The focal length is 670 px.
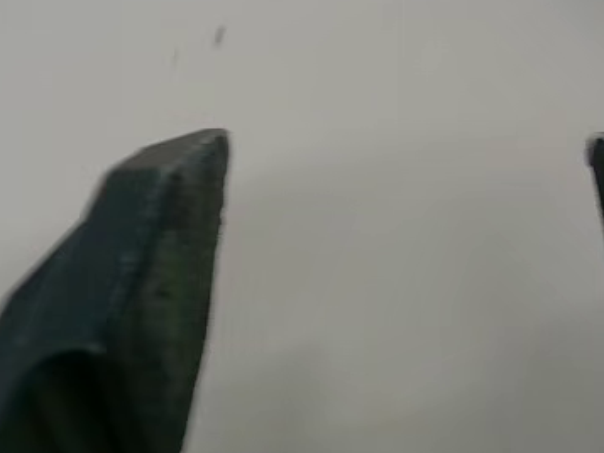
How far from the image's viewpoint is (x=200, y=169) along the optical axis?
8.4cm

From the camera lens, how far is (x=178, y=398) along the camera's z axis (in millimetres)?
73

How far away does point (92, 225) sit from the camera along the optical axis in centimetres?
6.7

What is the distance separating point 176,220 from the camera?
73mm

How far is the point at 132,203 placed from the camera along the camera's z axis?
69 millimetres

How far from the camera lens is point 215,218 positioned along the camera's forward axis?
91 mm
